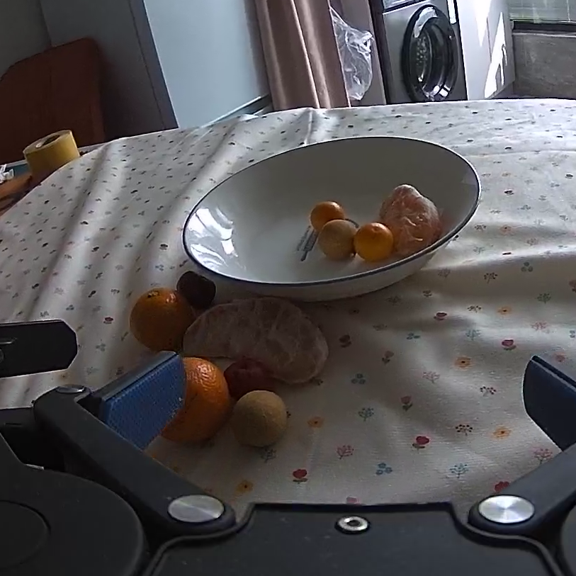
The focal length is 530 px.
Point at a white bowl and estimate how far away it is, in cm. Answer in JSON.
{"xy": [249, 227], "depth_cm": 40.2}
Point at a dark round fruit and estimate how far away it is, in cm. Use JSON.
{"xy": [193, 285], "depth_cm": 33.3}
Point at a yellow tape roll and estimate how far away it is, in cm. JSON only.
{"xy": [55, 151], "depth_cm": 65.2}
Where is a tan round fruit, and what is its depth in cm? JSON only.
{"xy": [260, 416], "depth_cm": 23.4}
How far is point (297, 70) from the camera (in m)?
1.40
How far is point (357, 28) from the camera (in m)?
1.71
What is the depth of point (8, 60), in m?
1.25
